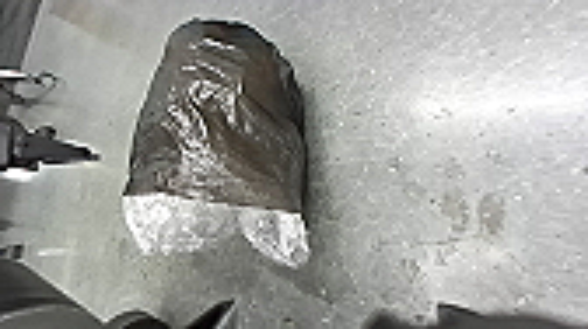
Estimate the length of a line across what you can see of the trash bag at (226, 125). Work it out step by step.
Actual span ≈ 31.0 cm
Opposite edges: (215, 243), (236, 27)
Span in the image = √((236 - 215)² + (243 - 27)²) = 217 px
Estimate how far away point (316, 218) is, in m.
0.501
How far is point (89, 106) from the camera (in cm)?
121.1
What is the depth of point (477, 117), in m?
0.397
